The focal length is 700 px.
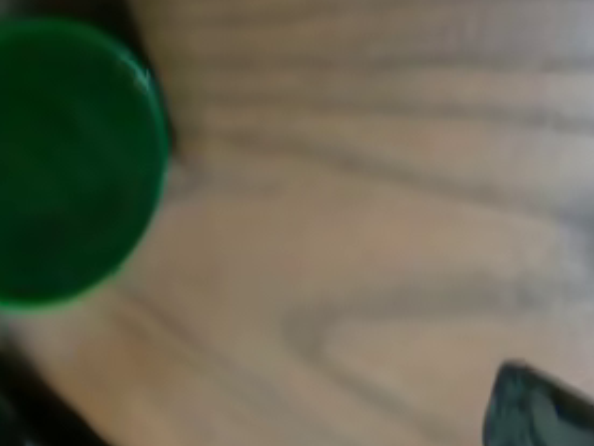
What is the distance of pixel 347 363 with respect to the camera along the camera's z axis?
17.2cm

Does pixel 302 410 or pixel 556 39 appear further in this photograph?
pixel 302 410

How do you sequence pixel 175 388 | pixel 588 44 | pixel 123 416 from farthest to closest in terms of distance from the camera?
pixel 123 416, pixel 175 388, pixel 588 44

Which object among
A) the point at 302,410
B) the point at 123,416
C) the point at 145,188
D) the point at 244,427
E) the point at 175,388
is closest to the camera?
the point at 145,188

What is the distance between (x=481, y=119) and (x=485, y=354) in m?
0.049

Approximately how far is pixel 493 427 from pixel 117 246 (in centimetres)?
9.2

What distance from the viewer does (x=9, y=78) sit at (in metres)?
0.133

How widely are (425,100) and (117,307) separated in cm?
18.4

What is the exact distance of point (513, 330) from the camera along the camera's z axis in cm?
13.0

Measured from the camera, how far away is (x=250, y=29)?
0.424 ft

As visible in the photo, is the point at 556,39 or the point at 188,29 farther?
the point at 188,29

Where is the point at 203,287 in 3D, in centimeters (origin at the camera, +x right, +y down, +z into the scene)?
(-2.8, 1.9, 20.4)

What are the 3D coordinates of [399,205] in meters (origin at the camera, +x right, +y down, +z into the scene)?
(0.017, -0.003, 0.131)

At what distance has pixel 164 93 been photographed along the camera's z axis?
0.161 metres

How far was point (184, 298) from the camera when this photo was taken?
0.217 meters

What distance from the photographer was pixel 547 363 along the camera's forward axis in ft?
0.423

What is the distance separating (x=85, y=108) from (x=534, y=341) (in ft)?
0.319

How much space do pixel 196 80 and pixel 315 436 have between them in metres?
0.109

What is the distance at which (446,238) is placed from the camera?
0.127 m

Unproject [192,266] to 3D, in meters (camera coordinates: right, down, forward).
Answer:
(-0.030, 0.012, 0.201)

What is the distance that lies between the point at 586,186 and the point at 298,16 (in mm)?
51

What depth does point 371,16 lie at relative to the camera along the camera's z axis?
11.1cm

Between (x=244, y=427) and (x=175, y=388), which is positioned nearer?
(x=244, y=427)
